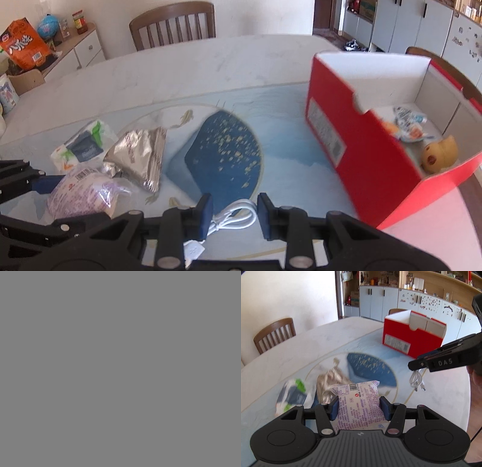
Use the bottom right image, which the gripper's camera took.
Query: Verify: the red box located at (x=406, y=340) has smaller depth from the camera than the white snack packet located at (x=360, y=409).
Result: No.
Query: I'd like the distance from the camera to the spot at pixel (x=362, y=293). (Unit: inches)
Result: 83.7 inches.
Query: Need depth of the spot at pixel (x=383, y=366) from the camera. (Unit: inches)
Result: 12.7 inches.
